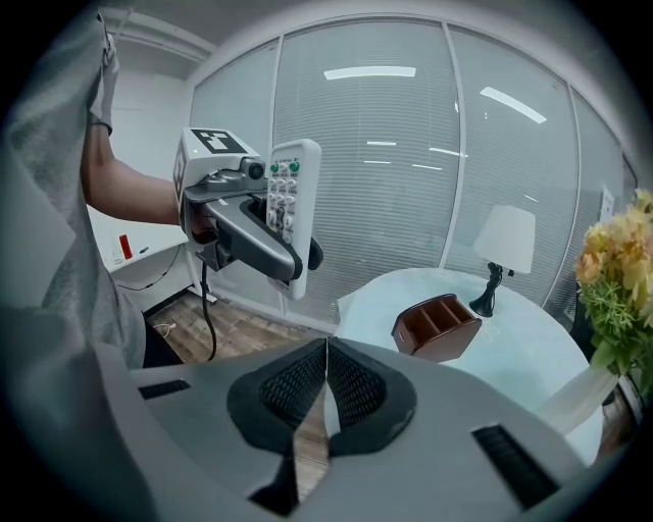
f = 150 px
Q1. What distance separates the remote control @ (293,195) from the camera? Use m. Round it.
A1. Somewhere near 0.10 m.

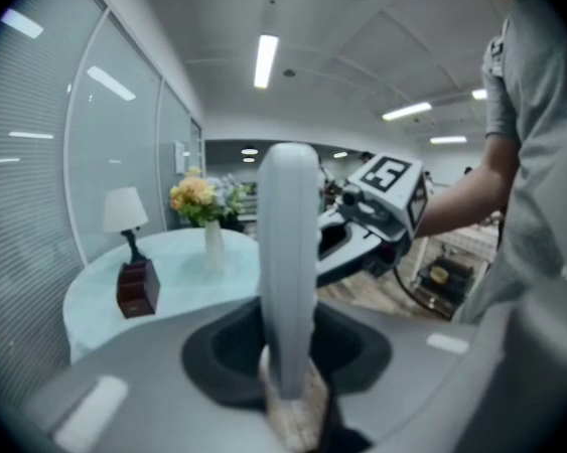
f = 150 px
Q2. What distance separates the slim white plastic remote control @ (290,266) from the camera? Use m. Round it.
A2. Somewhere near 0.06 m.

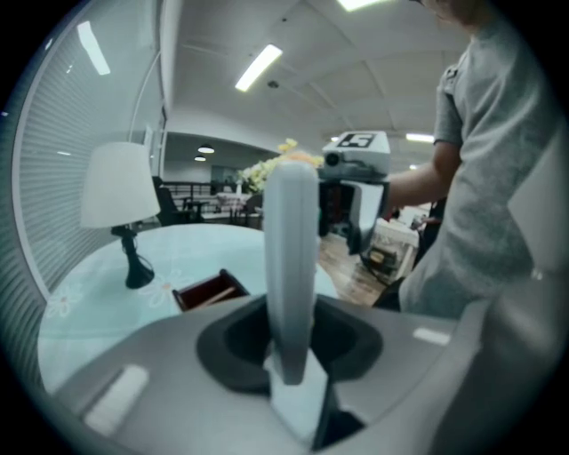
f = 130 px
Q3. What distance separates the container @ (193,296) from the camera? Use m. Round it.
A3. Somewhere near 0.18 m.

